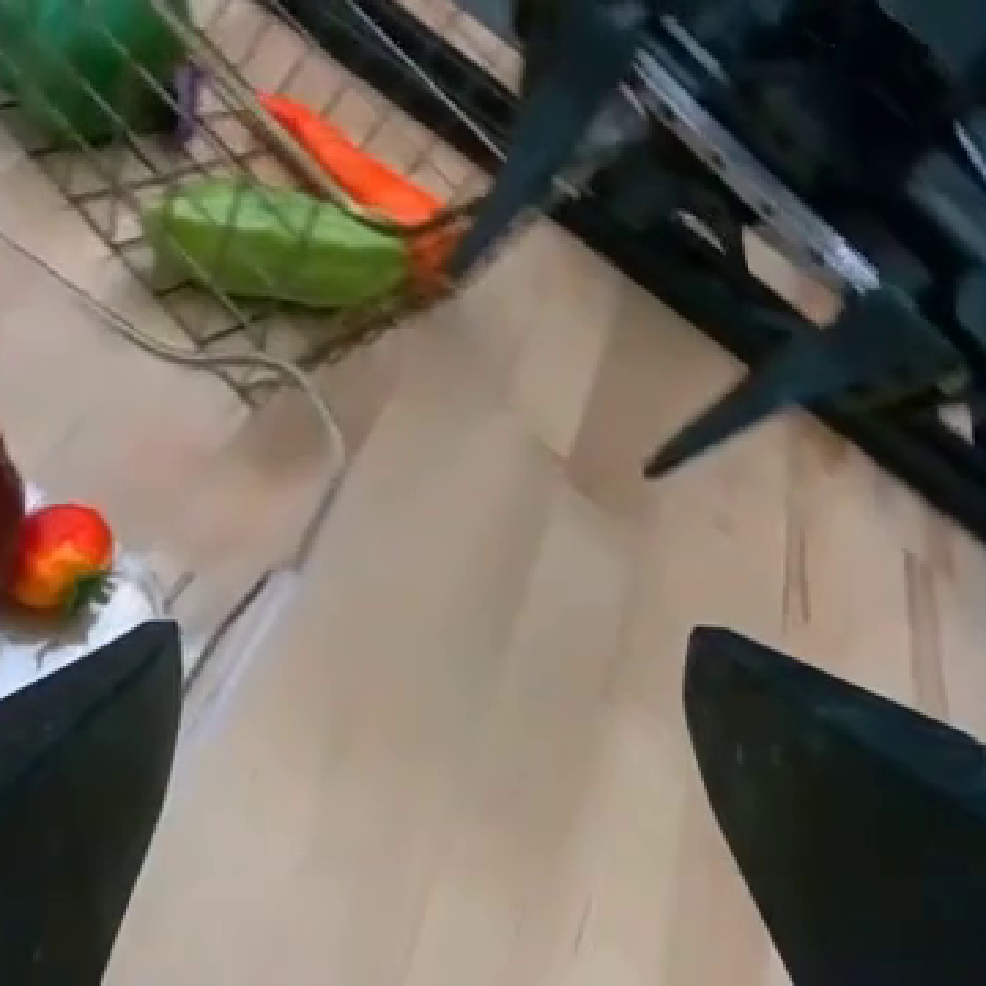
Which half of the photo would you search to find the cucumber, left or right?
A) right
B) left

B

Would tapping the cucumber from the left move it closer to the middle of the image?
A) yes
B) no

A

